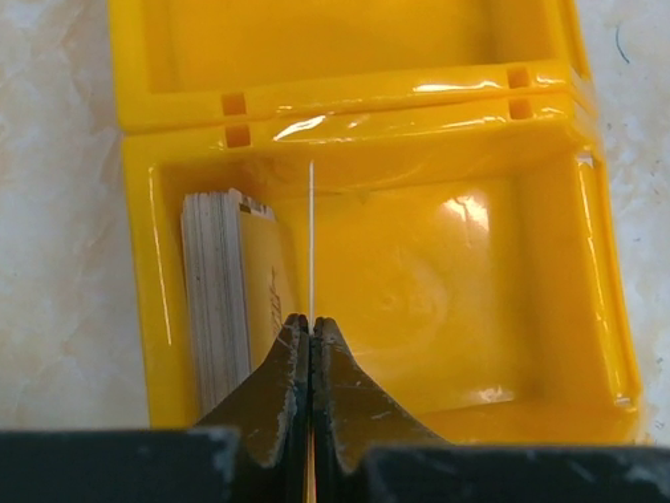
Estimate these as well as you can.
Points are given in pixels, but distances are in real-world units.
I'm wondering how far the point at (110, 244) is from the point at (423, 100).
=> Roughly 14.3 cm.
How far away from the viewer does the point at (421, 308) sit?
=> Roughly 25.0 cm.
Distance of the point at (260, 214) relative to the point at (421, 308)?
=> Roughly 8.4 cm.
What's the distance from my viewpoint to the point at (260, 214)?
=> Roughly 21.3 cm.
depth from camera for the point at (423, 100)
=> Roughly 18.1 cm.
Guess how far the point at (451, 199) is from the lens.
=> Roughly 25.4 cm.
